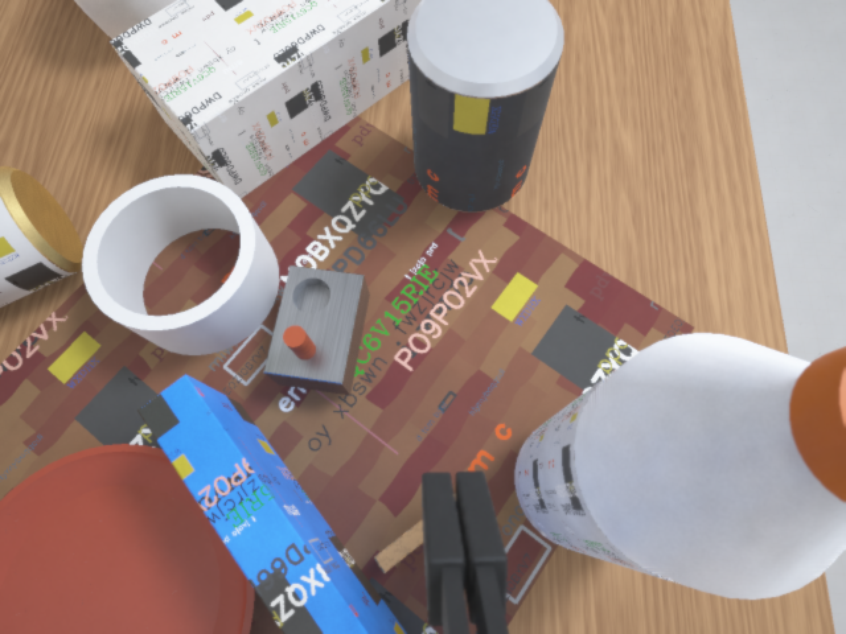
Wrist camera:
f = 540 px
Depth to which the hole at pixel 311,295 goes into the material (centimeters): 1
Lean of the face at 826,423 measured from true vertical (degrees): 0
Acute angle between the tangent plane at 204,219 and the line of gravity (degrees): 0
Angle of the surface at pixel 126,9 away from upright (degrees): 6
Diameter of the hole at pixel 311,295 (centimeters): 2
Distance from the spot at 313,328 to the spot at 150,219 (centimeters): 12
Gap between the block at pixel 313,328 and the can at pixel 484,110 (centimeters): 7
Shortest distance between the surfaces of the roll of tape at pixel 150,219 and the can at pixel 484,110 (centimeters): 10
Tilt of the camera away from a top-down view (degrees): 19
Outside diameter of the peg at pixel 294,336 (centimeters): 1
